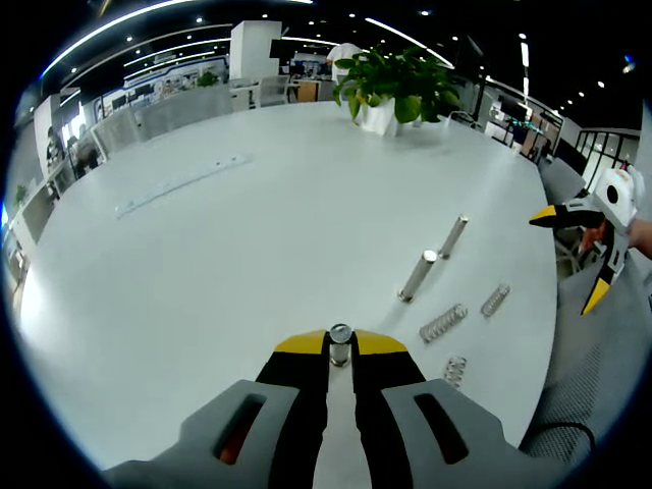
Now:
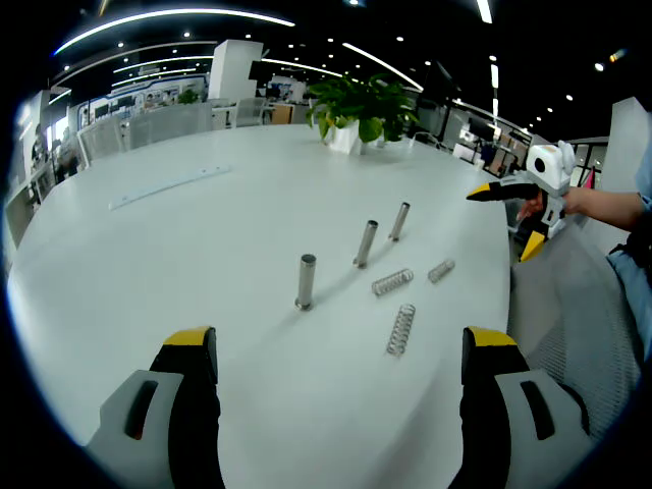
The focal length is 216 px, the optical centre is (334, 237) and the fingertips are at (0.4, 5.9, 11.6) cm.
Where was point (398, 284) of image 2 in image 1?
[450, 324]
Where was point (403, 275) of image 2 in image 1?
[456, 313]
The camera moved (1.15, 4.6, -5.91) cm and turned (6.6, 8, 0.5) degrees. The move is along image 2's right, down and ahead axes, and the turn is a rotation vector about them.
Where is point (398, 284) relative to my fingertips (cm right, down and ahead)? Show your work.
In image 1: (450, 324)
Lens distortion: too large to triangulate
Depth by eye ≈ 22.6 cm
Right of the camera ≈ 7.0 cm
Down from the camera ≈ 5.1 cm
From the fingertips = (right, down, depth) − fingertips = (7.0, 5.1, 22.6) − (0.4, 5.9, 11.6) = (6.6, -0.8, 11.0) cm
Between the fingers? no
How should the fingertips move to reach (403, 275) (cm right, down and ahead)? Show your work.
In image 1: (456, 313)
Lens distortion: too large to triangulate
Depth by eye ≈ 23.1 cm
Right of the camera ≈ 7.7 cm
Down from the camera ≈ 4.2 cm
From the fingertips = (right, down, depth) − fingertips = (7.7, 4.2, 23.1) − (0.4, 5.9, 11.6) = (7.3, -1.7, 11.5) cm
Between the fingers? no
